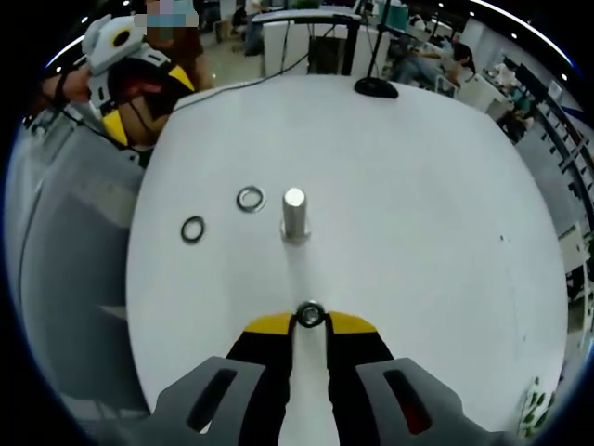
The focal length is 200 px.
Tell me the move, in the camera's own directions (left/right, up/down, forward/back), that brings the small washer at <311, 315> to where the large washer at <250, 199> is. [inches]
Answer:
2.7 in left / 3.7 in up / 4.0 in forward
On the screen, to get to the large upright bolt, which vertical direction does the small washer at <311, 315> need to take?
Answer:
up
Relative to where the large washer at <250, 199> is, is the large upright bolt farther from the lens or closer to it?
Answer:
closer
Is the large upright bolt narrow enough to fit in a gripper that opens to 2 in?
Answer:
yes
